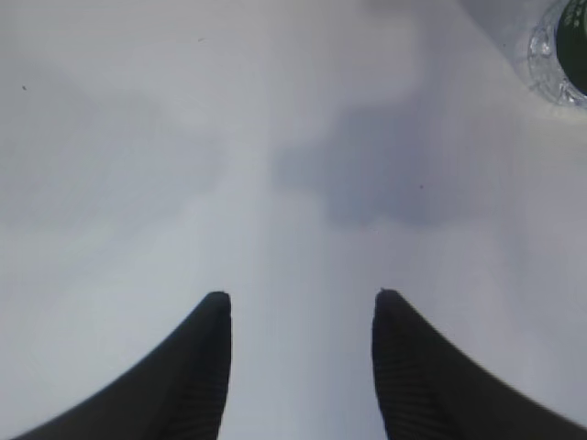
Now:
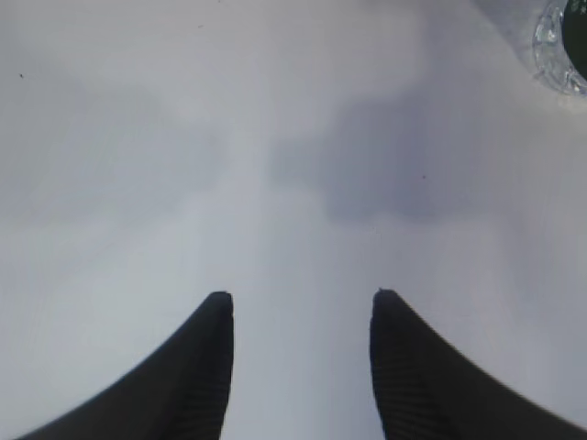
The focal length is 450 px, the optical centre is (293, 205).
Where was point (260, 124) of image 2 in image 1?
[259, 134]
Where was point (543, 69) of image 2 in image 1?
[538, 80]
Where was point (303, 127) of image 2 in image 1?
[301, 138]
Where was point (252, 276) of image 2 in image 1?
[251, 285]
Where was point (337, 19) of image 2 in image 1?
[335, 32]
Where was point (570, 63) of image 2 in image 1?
[563, 75]
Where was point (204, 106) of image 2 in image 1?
[204, 117]
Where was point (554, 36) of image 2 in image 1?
[548, 48]
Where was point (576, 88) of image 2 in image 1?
[571, 99]
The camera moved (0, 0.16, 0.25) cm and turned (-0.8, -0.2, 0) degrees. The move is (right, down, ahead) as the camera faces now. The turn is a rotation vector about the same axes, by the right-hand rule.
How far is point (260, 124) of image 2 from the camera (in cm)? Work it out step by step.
Match in image 1: (259, 134)
Lens distortion: small
Corrected for the turn = (259, 134) rotated by (0.8, 0.2, 0) degrees = (261, 128)
Parallax in y = 128 − 124 = 4 px, too small to triangulate
Depth by eye ≈ 23.3 cm
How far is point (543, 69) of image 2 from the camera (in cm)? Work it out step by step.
Match in image 1: (538, 80)
Lens distortion: small
Corrected for the turn = (538, 80) rotated by (0.8, 0.2, 0) degrees = (541, 73)
Parallax in y = 73 − 69 = 4 px, too small to triangulate
Depth by eye ≈ 23.9 cm
